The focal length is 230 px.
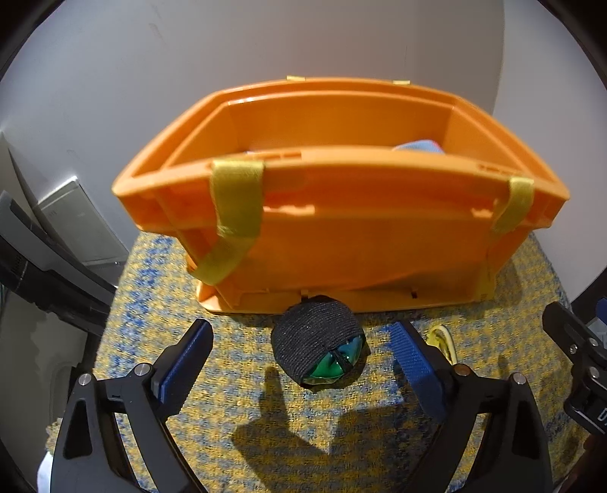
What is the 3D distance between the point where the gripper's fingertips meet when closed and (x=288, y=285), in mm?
55

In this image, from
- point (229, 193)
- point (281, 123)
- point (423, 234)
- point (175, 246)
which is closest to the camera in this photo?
point (229, 193)

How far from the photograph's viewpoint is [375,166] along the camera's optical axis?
79 millimetres

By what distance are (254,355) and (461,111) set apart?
0.319 meters

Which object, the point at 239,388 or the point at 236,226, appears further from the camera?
the point at 239,388

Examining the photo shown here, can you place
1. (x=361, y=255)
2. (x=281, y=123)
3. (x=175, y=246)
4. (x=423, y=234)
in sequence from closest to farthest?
(x=423, y=234) → (x=361, y=255) → (x=281, y=123) → (x=175, y=246)

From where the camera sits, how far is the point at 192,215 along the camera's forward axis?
0.100m

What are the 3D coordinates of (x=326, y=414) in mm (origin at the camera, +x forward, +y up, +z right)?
(141, -114, 17)

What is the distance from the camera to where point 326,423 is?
0.136 meters

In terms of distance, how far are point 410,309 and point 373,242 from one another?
9.4 centimetres

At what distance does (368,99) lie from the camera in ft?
0.640

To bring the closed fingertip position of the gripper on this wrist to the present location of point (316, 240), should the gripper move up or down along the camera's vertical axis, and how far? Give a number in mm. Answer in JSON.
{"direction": "up", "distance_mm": 44}

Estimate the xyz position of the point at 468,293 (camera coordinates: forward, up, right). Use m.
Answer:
(0.173, -0.033, 0.151)

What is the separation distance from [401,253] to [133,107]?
0.449m

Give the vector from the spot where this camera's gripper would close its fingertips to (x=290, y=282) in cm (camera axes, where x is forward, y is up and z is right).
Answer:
(4.6, 1.5, -1.0)

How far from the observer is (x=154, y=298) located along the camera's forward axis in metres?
0.205

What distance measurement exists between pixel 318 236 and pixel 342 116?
0.168 m

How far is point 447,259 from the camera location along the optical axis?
14.3 centimetres

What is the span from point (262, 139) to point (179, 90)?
0.645 ft

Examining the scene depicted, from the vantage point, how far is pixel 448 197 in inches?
3.48

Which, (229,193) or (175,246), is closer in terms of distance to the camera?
(229,193)

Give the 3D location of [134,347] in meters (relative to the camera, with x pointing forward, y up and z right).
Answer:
(0.171, -0.088, -0.165)

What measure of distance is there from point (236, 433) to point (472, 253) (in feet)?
0.701

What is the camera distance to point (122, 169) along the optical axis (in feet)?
1.140

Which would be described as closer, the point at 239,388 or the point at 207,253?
the point at 207,253

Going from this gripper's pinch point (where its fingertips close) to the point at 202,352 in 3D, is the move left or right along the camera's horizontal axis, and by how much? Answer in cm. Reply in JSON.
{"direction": "left", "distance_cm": 4.7}

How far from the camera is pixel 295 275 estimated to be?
166 millimetres
